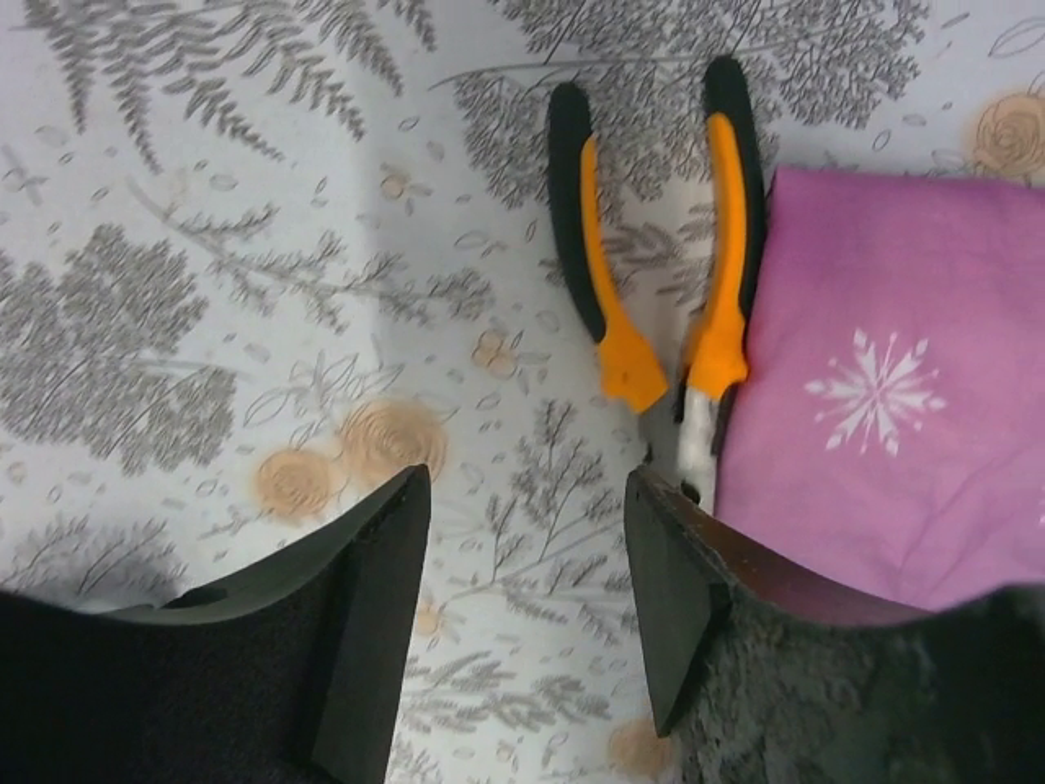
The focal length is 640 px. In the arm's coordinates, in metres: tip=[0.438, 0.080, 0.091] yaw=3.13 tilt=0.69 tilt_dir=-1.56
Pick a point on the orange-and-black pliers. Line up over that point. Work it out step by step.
Orange-and-black pliers: pixel (712, 360)
Where the gripper would land: (532, 407)
Error right in the image ≈ 0.060 m
Error up in the image ≈ 0.020 m
Image right, in the arm's axes = (cos(yaw), sin(yaw)) = (cos(3.13), sin(3.13)) = (-1.000, 0.012)
Image up, in the arm's axes = (-sin(yaw), cos(yaw)) = (-0.012, -1.000)
Move = error right × image right + error up × image up = 0.060 × (-1.000, 0.012) + 0.020 × (-0.012, -1.000) = (-0.060, -0.019) m
Target = tip + move = (0.438, 0.080) + (-0.060, -0.019) = (0.378, 0.061) m
Length of the move = √((-0.060)² + (-0.019)²) = 0.063 m
Lined up to begin with (within 0.02 m)? 0.063 ≥ 0.02, so no
